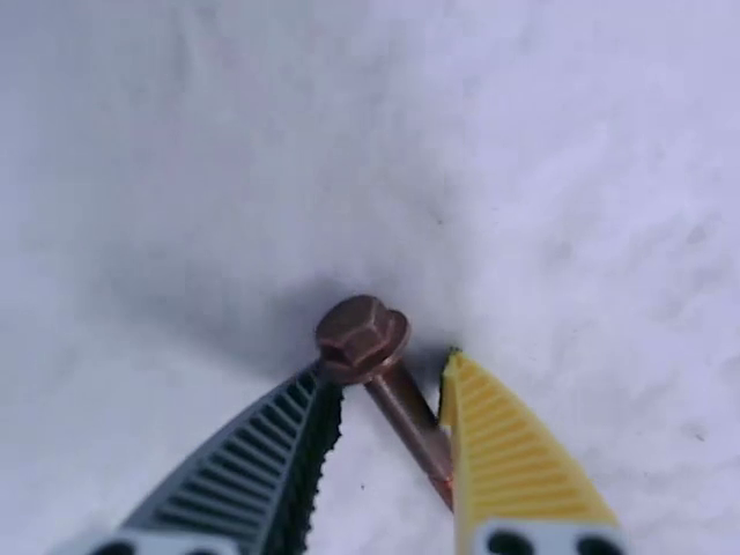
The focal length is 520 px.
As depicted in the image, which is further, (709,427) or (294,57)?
(709,427)

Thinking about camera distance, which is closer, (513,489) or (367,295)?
(513,489)

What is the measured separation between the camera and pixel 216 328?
116 millimetres

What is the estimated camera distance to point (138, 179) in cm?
10.5

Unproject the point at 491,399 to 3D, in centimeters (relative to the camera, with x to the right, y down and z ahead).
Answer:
(2.5, 2.5, 10.7)

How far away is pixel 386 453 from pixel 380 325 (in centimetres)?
4.1

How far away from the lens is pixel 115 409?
0.391 ft

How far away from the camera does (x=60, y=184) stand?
0.341 feet

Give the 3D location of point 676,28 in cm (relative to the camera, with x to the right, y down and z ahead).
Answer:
(6.4, -5.3, 10.9)

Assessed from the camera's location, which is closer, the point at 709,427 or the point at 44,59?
the point at 44,59

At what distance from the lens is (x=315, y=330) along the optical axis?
0.119 metres

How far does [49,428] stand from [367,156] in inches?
3.70

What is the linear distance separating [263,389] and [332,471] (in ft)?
0.094

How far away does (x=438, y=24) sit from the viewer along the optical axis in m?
0.104

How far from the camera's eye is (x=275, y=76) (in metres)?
0.103

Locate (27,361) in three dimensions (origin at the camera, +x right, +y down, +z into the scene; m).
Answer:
(-0.075, 0.018, 0.113)

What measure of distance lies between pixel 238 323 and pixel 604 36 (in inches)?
3.88

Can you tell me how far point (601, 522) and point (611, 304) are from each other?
6.1 cm

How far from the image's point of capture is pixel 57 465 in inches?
4.78

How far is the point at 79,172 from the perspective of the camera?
0.340 feet

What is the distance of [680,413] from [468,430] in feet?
0.238
